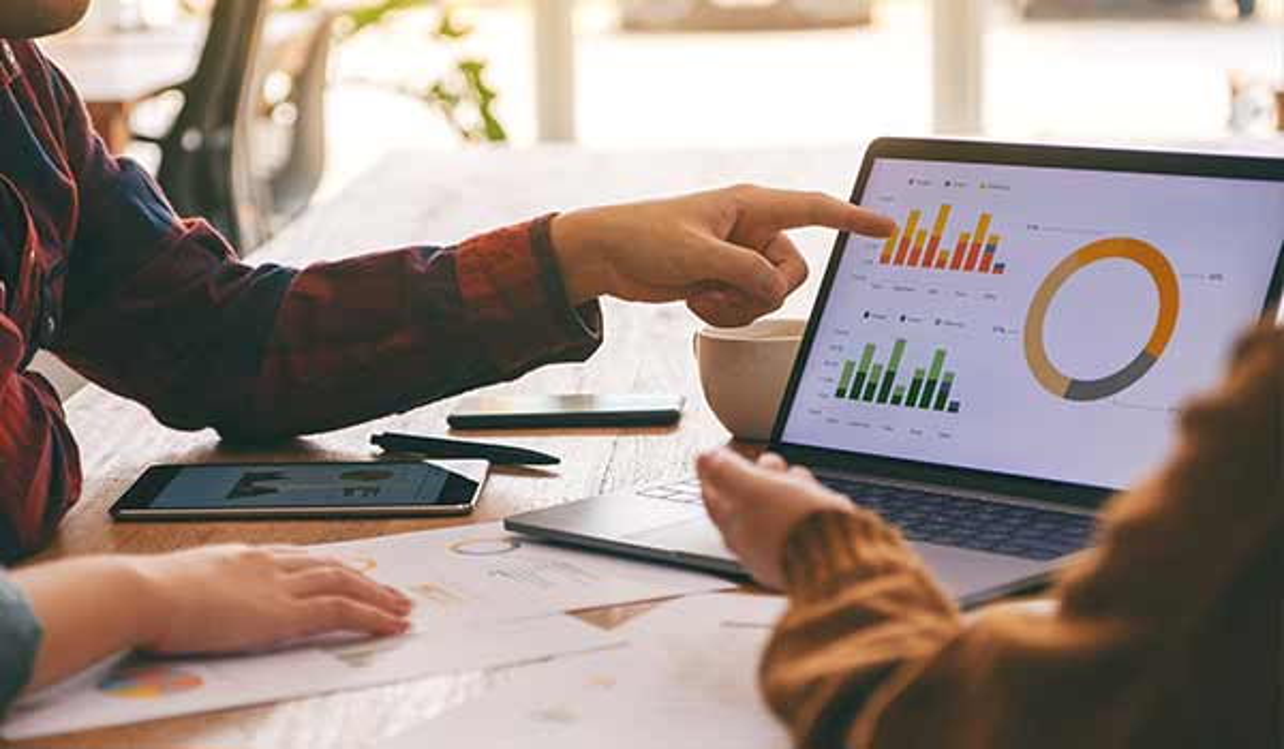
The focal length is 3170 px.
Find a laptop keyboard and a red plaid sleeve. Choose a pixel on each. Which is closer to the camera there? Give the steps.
Laptop keyboard: pixel (946, 516), depth ≈ 166.1 cm
Red plaid sleeve: pixel (292, 317), depth ≈ 198.2 cm
Comparison: 166.1 < 198.2
Answer: laptop keyboard
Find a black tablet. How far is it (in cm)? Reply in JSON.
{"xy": [304, 491], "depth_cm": 179.0}
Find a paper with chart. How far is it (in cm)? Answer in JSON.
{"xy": [506, 574], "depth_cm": 161.2}
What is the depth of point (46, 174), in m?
1.910
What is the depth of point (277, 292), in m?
1.996
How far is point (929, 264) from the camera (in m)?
1.779
